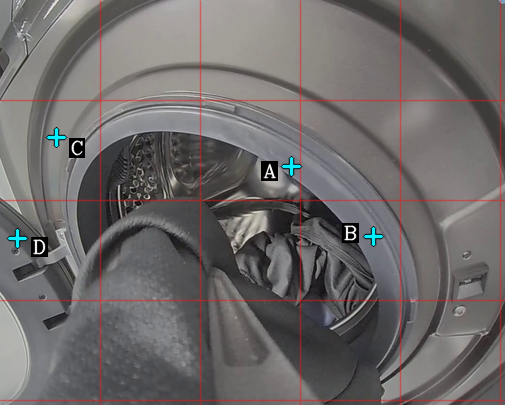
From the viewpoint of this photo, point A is 13.5 cm away.
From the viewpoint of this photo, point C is 19.8 cm away.
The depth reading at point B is 13.9 cm.
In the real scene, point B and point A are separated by 5.9 cm, point to point.
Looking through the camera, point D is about 22.5 cm away.
